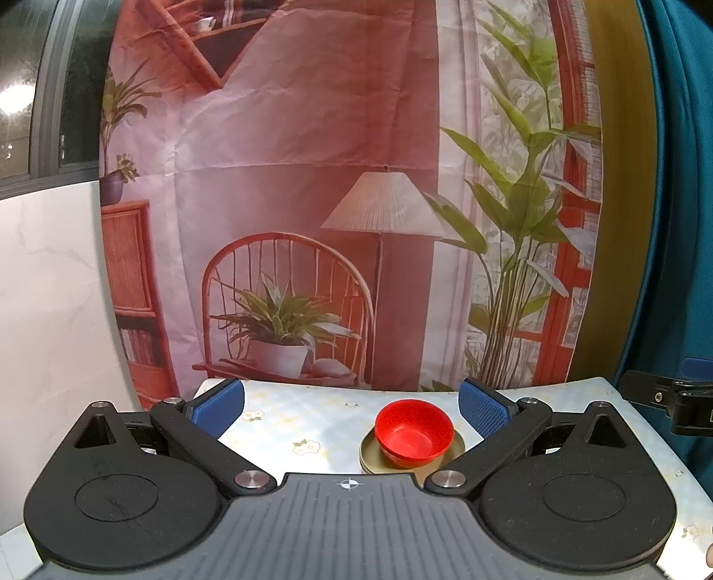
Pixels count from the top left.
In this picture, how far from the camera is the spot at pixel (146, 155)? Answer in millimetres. About 606 mm.
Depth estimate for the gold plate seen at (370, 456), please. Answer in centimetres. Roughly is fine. About 44 cm.
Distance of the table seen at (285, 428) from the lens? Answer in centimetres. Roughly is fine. About 54 cm.
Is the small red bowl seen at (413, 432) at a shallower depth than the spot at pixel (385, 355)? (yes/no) Yes.
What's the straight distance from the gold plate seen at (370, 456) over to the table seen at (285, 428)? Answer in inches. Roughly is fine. About 7 in.
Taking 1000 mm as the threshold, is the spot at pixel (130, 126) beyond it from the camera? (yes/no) No.
